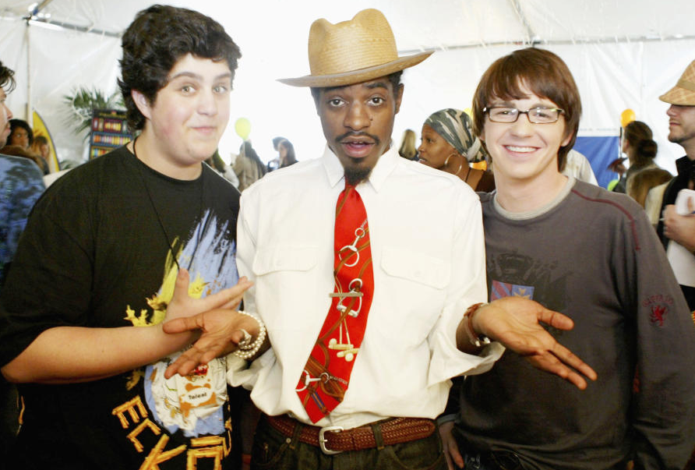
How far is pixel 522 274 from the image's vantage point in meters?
1.78

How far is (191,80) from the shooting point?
67.3 inches

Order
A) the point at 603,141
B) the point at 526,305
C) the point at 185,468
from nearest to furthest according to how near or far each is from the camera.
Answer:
the point at 526,305 → the point at 185,468 → the point at 603,141

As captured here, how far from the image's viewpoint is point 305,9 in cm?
881

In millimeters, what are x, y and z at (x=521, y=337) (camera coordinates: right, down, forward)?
(424, 249, 1361)

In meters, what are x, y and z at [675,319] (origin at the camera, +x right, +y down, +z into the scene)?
(0.92, 0.24, 1.57)

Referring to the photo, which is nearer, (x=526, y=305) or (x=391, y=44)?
(x=526, y=305)

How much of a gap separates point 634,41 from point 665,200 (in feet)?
19.5

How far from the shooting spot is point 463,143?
10.9 feet

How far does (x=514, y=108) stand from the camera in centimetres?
182

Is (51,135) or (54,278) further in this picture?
(51,135)

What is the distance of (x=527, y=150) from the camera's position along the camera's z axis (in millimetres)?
1808

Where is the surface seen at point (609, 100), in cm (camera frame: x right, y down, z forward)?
(388, -199, 826)

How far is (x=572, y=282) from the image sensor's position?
171 cm

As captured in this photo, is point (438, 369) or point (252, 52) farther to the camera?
point (252, 52)

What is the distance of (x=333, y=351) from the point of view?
1573 millimetres

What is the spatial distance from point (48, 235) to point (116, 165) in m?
0.30

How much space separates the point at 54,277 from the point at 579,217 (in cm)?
154

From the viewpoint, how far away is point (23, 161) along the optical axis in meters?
2.06

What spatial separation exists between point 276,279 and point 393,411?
0.51 meters

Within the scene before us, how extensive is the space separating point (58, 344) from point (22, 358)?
10cm

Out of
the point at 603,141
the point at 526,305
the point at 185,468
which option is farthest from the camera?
the point at 603,141

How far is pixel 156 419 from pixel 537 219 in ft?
4.33
